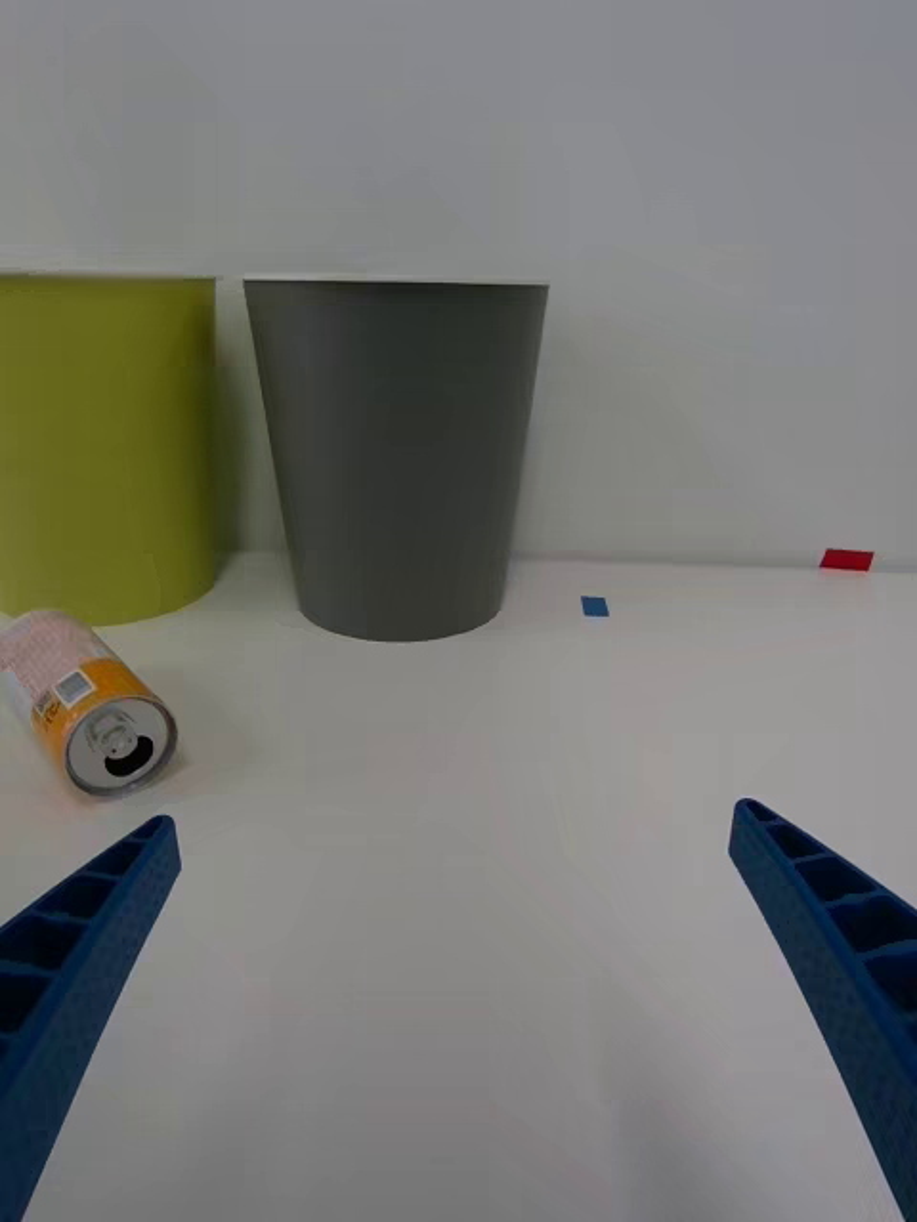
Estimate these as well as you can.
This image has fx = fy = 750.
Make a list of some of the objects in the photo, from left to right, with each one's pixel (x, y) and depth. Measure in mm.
- orange soda can: [96, 720]; 334 mm
- yellow-green bin: [107, 382]; 455 mm
- dark gray bin: [398, 413]; 438 mm
- blue tape piece: [593, 606]; 576 mm
- red tape piece: [833, 558]; 672 mm

